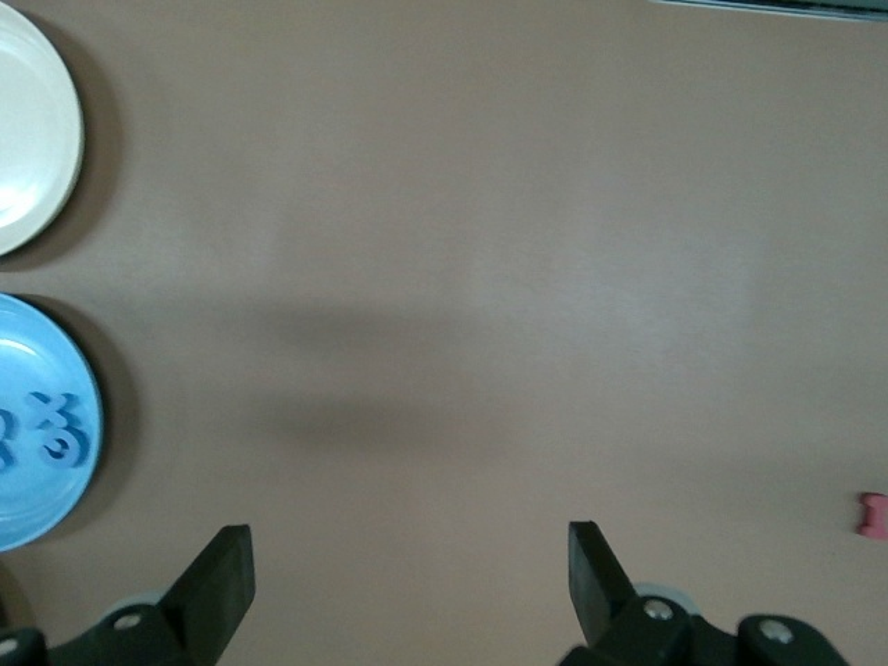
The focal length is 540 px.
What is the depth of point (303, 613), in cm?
41.0
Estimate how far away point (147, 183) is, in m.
0.400
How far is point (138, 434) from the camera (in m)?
0.409
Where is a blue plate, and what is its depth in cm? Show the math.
Pixel: (50, 403)
Edges: (51, 321), (51, 529)
Span in the image = 529 - 321 = 208 px
Physical span ≈ 15.3 cm
Depth = focal length · physical span / span in the image = 540 · 15.3 / 208 = 39.7 cm
